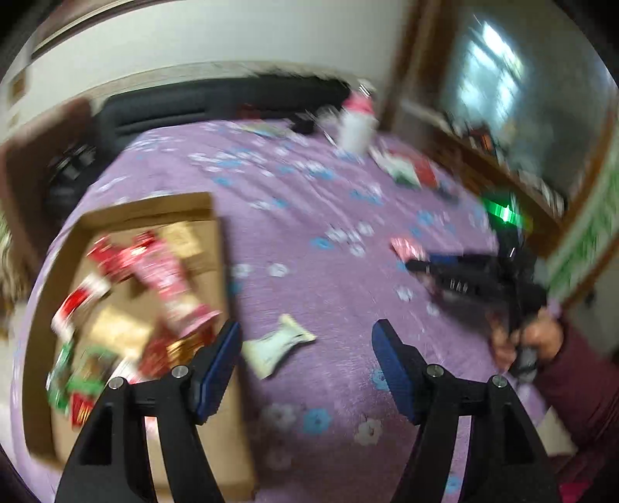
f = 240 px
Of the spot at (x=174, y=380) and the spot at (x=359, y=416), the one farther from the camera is the spot at (x=359, y=416).
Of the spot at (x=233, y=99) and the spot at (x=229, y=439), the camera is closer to the spot at (x=229, y=439).
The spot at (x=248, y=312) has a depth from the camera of 21.5 cm.
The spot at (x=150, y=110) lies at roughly 100.6 cm from the camera.
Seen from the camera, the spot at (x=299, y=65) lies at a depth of 129.6 cm.
